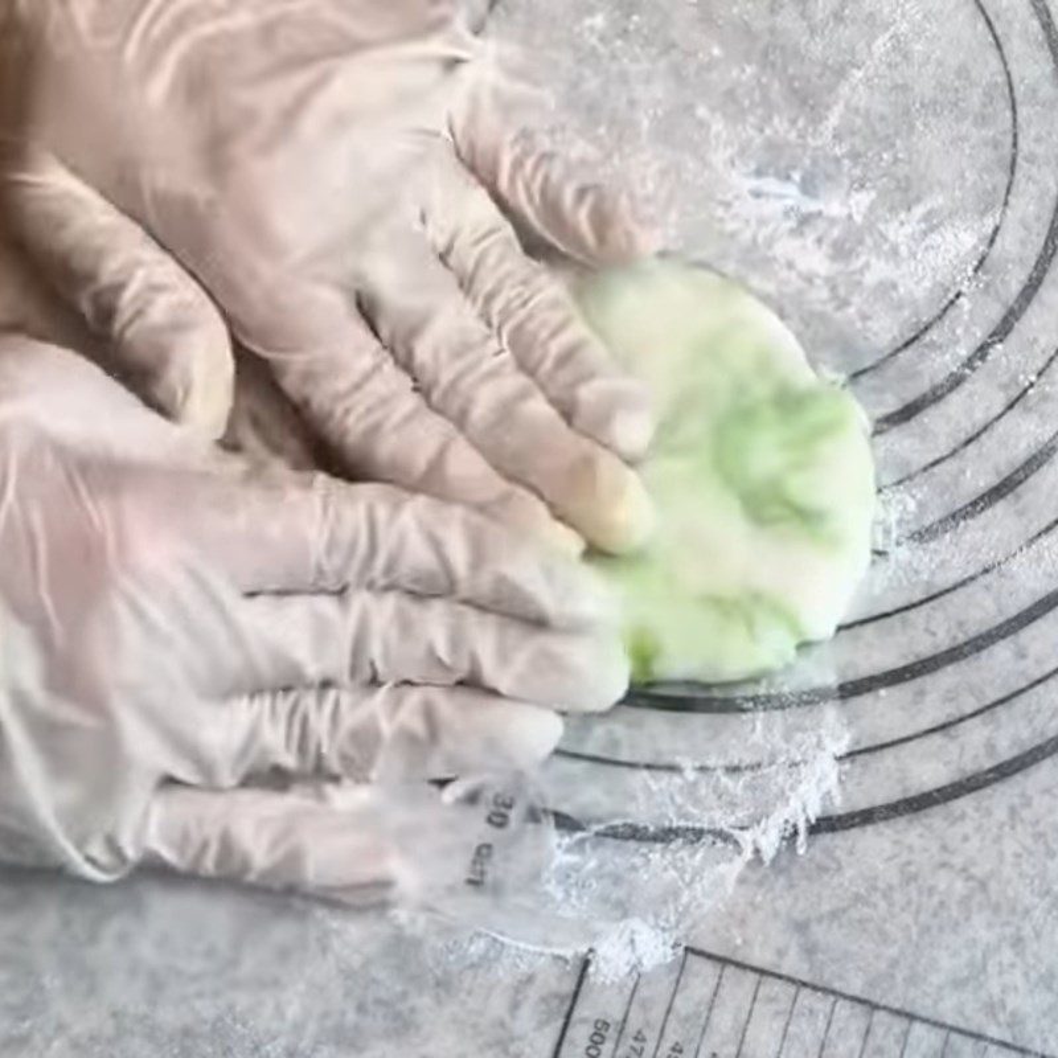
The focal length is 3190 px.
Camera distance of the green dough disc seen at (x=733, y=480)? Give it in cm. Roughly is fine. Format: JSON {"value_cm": 55}
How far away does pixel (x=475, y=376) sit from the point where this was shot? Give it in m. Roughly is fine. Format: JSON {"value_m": 0.54}
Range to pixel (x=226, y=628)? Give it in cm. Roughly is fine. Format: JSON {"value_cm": 51}
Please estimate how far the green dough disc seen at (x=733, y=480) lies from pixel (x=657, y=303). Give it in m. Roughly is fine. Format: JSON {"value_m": 0.04}
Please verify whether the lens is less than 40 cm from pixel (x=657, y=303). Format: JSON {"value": false}
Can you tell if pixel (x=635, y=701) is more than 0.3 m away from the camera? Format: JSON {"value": true}
